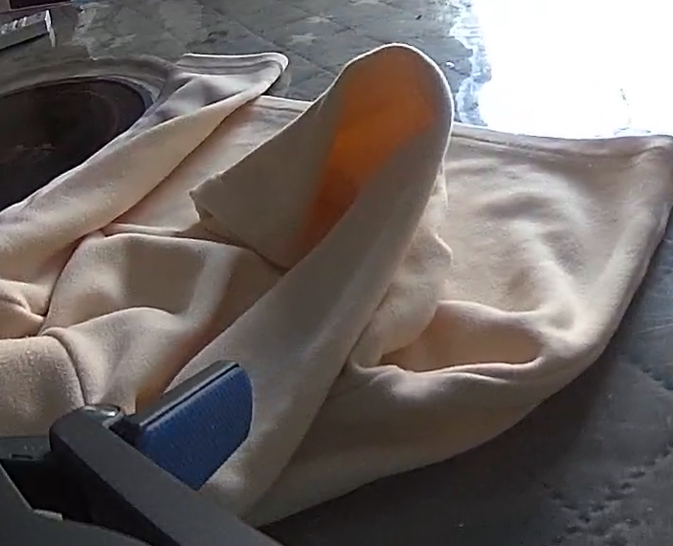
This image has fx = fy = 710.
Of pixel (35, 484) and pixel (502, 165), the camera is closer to pixel (35, 484).
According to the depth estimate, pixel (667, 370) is 21.3 centimetres from the camera.
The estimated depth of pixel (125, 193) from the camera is 30.8 centimetres.
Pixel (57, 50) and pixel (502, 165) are 45.8 centimetres apart.
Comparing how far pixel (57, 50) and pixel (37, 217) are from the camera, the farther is pixel (57, 50).
